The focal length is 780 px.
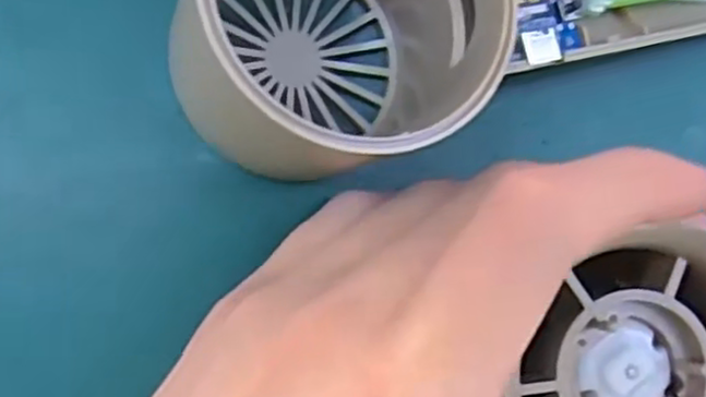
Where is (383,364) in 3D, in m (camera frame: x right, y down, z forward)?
(0.005, 0.026, 0.125)

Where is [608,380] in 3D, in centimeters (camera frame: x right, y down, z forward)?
(4.8, 3.4, 15.1)

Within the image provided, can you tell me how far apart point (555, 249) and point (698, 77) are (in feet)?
0.335

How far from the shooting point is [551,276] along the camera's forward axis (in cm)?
12.6

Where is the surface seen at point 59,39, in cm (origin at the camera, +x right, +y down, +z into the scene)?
(-7.0, -3.8, 18.5)

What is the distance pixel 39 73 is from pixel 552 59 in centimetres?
11.8

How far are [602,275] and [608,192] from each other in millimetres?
25

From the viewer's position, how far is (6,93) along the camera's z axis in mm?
181

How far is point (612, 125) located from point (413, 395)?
0.104 m

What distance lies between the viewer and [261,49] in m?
0.177

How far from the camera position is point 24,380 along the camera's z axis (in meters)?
0.175

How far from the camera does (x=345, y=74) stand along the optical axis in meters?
0.184

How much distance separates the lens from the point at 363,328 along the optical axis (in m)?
0.132

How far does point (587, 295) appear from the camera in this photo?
14.7 centimetres

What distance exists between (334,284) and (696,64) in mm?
118

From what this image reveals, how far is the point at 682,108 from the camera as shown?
0.201m

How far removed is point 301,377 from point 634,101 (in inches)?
4.56

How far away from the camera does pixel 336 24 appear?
0.185 meters
